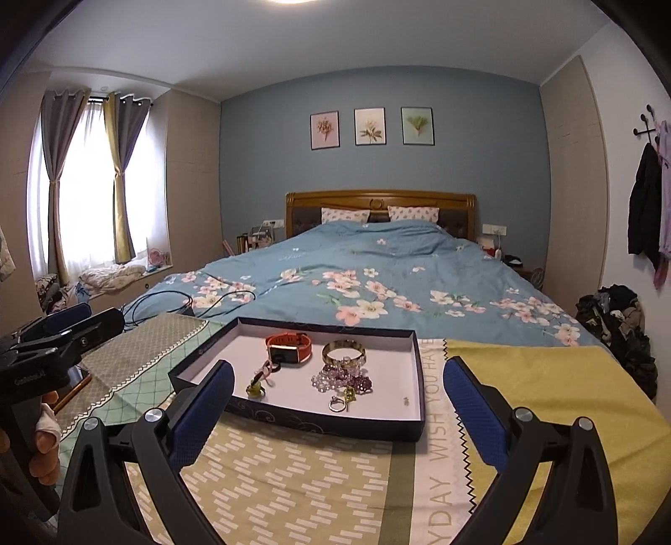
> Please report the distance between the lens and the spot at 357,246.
roughly 147.6 centimetres
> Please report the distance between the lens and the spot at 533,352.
roughly 31.4 centimetres
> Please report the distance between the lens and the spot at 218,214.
roughly 273.8 centimetres
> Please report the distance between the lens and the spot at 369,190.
roughly 223.1 centimetres
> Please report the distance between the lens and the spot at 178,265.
roughly 225.8 centimetres
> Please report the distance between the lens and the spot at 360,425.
roughly 21.2 centimetres
